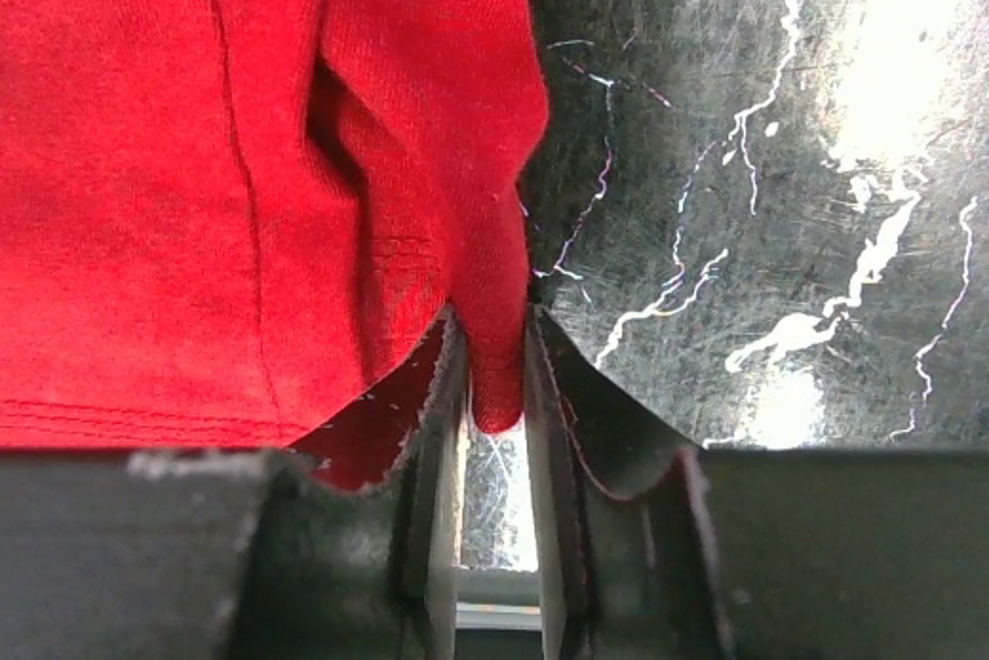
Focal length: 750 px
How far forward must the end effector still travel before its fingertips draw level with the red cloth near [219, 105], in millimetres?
13 mm

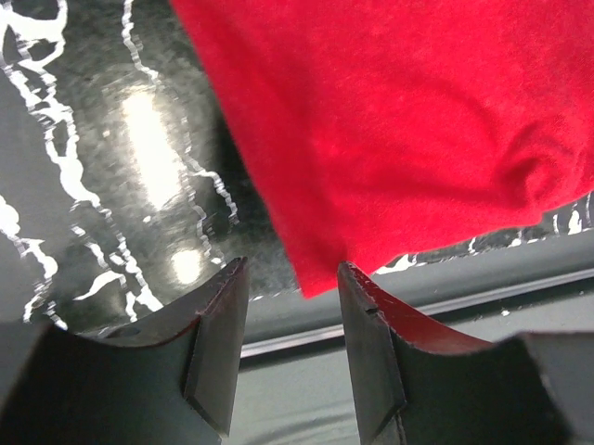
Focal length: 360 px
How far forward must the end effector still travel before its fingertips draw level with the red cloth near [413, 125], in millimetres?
42 mm

